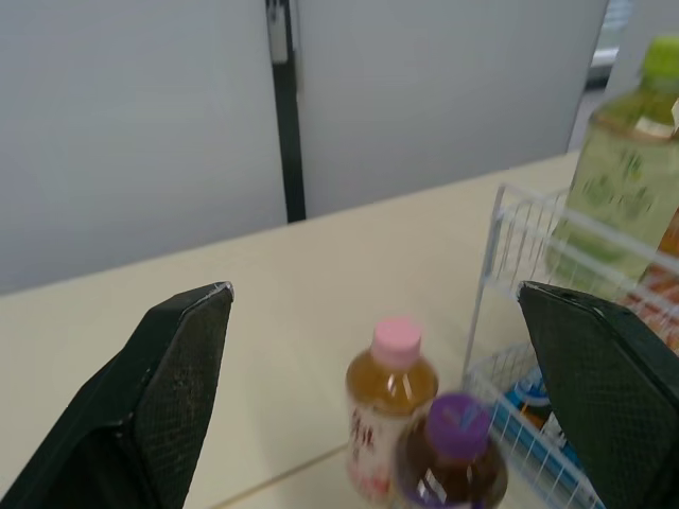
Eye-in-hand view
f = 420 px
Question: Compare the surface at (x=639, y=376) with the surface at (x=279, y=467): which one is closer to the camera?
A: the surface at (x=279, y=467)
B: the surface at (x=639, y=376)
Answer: B

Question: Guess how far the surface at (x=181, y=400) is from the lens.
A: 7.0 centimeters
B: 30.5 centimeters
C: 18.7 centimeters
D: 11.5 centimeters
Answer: A

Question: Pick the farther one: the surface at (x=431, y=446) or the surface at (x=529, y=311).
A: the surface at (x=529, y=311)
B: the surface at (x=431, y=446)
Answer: B

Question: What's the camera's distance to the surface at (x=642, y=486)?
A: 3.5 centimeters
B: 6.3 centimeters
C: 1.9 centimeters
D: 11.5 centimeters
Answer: B

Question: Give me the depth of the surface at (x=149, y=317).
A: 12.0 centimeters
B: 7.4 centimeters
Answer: B

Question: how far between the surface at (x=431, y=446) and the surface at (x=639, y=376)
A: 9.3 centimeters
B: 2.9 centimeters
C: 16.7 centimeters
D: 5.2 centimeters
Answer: C

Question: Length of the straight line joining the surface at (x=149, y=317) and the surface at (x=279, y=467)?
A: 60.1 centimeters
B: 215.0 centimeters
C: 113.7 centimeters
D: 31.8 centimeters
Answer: D

